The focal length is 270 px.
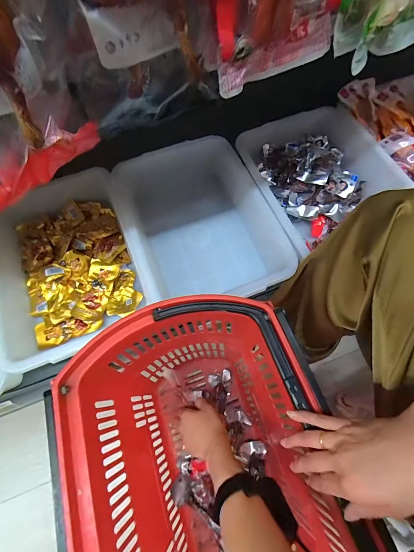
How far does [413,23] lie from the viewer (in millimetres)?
310

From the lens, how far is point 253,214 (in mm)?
599

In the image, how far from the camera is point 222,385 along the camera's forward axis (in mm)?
611

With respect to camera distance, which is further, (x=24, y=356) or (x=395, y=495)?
(x=24, y=356)

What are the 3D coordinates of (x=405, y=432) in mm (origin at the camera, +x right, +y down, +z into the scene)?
(178, 140, 242)

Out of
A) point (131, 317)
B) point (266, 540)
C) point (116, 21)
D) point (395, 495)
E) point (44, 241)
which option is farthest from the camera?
point (44, 241)

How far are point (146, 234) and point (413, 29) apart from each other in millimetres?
525

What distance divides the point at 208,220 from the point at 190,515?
2.055ft

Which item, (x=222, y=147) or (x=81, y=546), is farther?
(x=222, y=147)

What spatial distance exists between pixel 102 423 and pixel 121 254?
0.335m

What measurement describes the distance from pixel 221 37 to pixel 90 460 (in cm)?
50.1

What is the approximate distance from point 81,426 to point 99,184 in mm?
480

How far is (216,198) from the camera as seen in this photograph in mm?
672

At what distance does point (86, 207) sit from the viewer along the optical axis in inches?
25.69

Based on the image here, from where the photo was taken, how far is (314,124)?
662 mm

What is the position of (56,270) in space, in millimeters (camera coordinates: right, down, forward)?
(-318, -12, 574)

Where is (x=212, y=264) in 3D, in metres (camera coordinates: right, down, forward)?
(0.012, -0.025, 0.595)

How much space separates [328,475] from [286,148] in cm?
65.5

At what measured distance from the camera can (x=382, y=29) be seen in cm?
27.8

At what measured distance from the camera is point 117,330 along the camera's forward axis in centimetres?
38.5

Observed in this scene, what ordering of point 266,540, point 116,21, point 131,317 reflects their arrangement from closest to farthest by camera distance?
1. point 116,21
2. point 266,540
3. point 131,317

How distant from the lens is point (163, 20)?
226 mm

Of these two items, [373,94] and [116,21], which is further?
[373,94]
